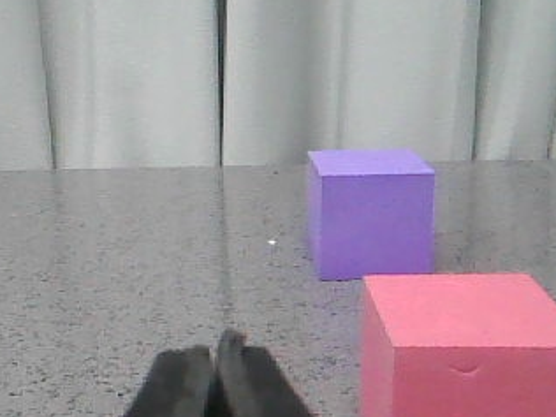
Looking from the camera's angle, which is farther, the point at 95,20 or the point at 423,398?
the point at 95,20

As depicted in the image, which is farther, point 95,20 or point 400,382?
point 95,20

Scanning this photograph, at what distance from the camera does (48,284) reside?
475 millimetres

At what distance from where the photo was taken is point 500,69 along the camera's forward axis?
73.1 cm

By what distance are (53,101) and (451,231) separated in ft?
1.15

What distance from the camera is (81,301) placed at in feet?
1.48

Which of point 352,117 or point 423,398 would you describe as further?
point 352,117

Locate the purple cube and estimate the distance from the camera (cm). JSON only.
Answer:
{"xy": [368, 212], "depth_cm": 46.8}

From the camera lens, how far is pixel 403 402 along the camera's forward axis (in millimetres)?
269

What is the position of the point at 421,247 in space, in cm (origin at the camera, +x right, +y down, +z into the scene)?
(7.7, 2.1, 47.6)

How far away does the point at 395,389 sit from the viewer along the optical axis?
26.8cm

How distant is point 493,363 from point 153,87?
1.635ft

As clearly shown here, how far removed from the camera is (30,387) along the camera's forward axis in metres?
0.36

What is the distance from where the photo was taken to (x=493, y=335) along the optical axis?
0.898ft

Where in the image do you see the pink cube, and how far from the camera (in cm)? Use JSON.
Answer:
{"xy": [474, 393], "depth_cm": 26.9}

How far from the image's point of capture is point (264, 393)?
0.10m

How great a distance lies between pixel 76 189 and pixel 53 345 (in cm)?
28.7

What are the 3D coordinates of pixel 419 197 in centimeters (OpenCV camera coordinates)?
(7.5, -0.6, 46.8)

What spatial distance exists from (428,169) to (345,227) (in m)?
0.05
